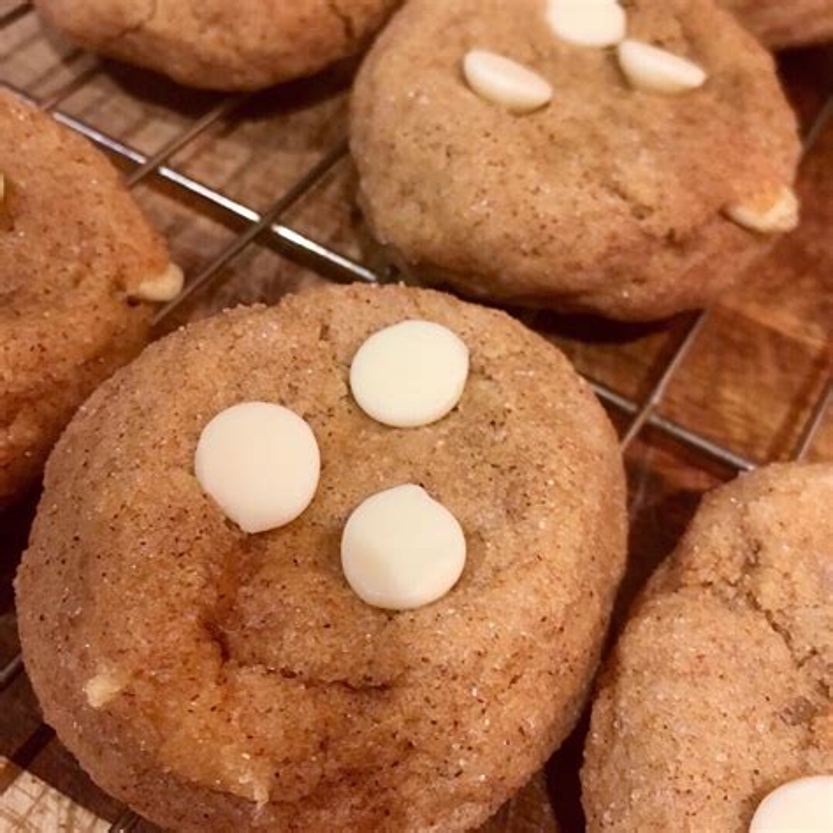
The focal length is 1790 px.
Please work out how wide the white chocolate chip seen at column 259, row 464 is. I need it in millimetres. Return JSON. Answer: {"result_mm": 11}
